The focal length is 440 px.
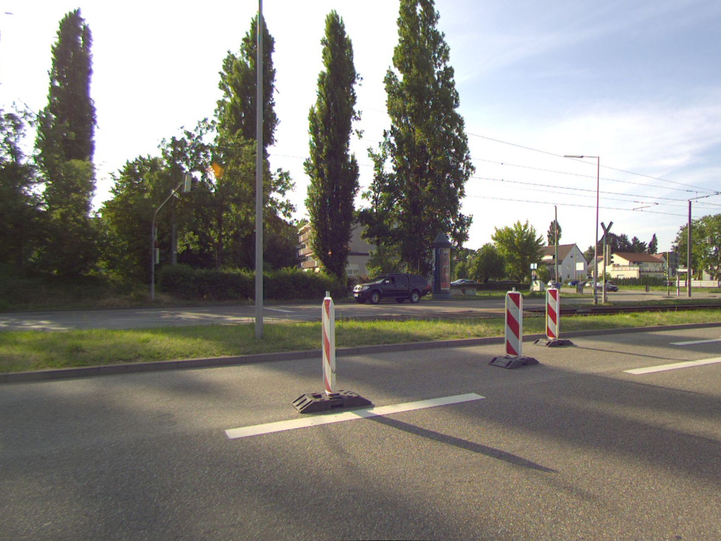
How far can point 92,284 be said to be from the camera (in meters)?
24.3

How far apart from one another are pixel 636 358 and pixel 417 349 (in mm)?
3854

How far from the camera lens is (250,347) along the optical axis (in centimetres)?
766

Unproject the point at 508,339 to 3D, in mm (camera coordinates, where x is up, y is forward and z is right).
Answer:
(-1119, 7341, 2513)

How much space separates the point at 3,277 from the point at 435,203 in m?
30.2

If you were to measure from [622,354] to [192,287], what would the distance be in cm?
2382

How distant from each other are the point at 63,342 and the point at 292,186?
941 inches

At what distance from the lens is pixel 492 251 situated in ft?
205

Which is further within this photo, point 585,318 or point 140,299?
point 140,299

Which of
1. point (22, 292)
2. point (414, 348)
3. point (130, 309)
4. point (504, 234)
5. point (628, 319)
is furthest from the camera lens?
point (504, 234)

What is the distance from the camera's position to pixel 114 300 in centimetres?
2341

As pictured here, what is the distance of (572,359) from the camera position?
7.27 metres

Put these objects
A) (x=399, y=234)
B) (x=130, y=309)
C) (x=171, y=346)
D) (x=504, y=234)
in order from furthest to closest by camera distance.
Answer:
(x=504, y=234)
(x=399, y=234)
(x=130, y=309)
(x=171, y=346)

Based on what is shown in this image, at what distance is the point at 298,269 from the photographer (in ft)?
100.0

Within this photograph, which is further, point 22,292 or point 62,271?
point 62,271

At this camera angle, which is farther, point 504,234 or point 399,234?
point 504,234

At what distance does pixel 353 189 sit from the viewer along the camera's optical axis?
147 feet

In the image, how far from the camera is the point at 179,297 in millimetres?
25322

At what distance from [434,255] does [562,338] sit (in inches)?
1037

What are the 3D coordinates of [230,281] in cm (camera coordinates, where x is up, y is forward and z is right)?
(-68, 2791, -795)

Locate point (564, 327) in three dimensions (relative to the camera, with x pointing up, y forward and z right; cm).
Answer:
(-135, 1076, 510)

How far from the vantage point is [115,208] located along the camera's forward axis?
139ft

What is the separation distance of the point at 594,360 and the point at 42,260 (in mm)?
25800
